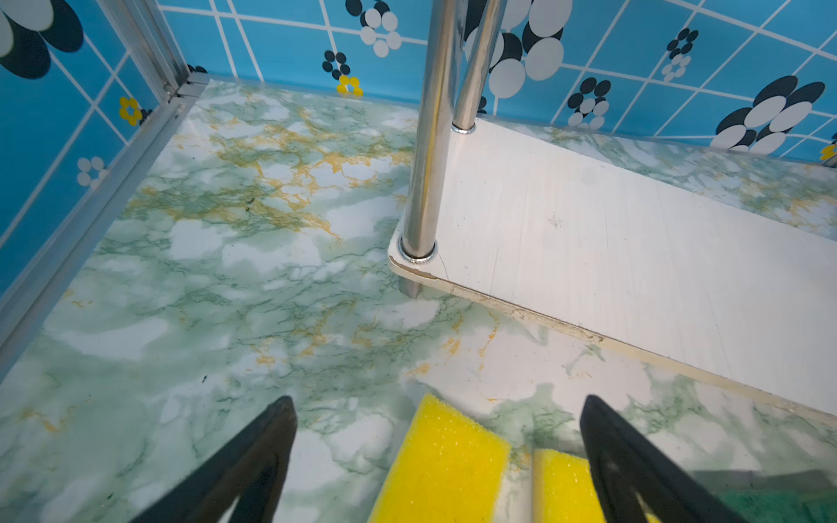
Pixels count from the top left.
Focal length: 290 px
On the wrist cam picture, the yellow sponge at (446,473) is away from where the fingers aim, vertically, by 0.127 metres down.
The lateral shift required before the jaws line up with the yellow sponge at (446,473) is 0.008 metres right.
In the end effector's own frame, reaching the shiny metal corner post at (437,40) takes a move of 0.002 metres right, 0.101 metres up and 0.060 metres forward.
Relative to the camera, the yellow sponge at (446,473) sits at a depth of 0.194 metres.
